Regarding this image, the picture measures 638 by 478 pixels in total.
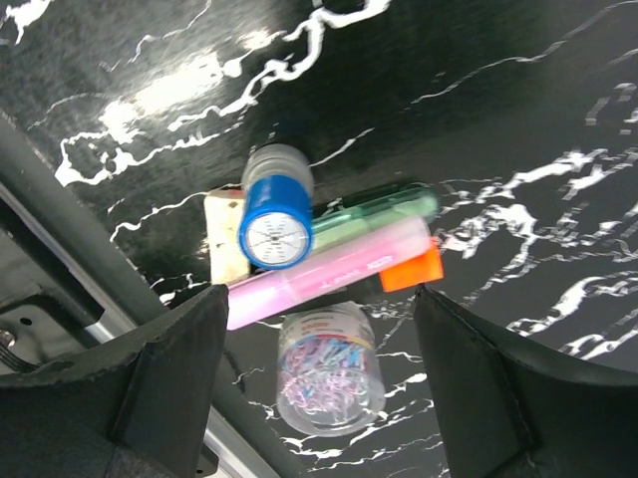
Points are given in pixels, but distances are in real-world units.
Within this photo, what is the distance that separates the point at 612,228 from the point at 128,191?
26.9 centimetres

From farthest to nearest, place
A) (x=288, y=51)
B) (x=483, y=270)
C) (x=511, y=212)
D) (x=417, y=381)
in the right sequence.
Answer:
1. (x=417, y=381)
2. (x=483, y=270)
3. (x=511, y=212)
4. (x=288, y=51)

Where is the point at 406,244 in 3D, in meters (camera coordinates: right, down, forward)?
(0.041, 0.001, 0.190)

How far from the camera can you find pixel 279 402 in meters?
0.21

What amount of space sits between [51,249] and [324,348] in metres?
0.16

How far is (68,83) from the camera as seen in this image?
0.547 feet

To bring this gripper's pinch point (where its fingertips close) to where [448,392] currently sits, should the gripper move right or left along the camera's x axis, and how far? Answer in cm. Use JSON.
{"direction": "right", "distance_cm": 3.7}

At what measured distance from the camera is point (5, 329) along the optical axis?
8.81 inches

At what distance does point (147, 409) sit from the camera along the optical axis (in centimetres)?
8.2

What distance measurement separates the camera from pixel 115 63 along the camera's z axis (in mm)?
164

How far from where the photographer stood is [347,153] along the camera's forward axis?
192mm

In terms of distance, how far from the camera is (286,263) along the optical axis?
0.481 feet

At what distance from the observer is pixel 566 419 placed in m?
0.06

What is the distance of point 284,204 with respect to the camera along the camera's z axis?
0.450 feet

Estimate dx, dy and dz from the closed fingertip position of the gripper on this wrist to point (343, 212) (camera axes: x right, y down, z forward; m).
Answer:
(0.012, -0.035, 0.052)

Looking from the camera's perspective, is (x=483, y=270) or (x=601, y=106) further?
(x=483, y=270)

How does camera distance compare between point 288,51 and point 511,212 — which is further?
point 511,212

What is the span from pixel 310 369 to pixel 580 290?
0.18 metres

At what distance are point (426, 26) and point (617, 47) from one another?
89mm

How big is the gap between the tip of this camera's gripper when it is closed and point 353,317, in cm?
8.8

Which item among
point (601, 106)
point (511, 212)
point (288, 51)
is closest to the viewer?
point (288, 51)

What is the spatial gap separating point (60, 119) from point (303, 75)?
0.11 m

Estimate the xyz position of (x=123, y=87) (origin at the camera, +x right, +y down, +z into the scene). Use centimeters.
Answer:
(-8.7, -6.8, 16.9)

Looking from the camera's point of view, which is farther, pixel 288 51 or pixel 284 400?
pixel 284 400

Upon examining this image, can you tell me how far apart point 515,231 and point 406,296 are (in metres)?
0.07

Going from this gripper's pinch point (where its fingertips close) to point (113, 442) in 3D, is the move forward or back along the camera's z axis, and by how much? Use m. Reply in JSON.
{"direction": "back", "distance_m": 0.080}

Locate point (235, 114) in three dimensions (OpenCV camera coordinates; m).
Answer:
(-0.040, -0.059, 0.178)
